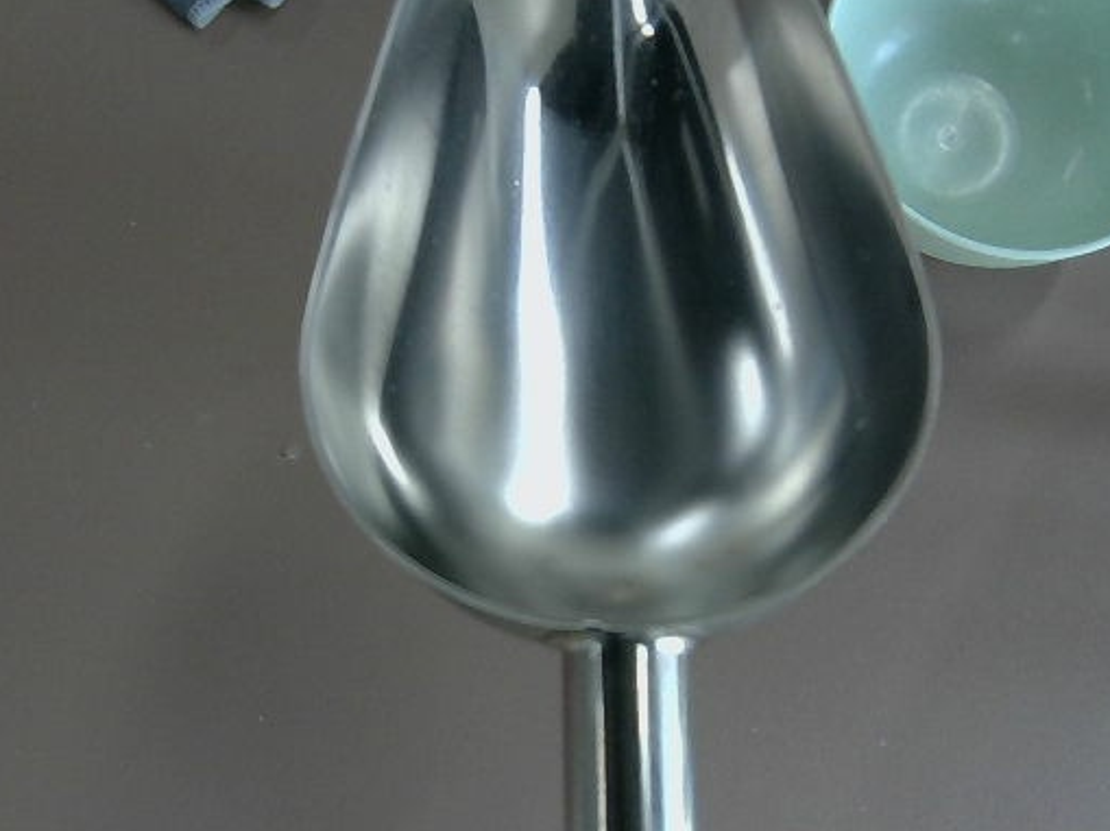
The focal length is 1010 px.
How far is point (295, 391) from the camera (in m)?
0.369
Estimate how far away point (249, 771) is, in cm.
35.2
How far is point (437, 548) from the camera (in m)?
0.136
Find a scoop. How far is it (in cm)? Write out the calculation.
Pixel: (618, 336)
Edges: (334, 484), (901, 484)
Size in the image = 901 - 334 = 567 px
Actual size: about 7.8 cm
Distance from the camera = focal length * actual size / size in the image = 1010 * 7.8 / 567 = 13.9 cm
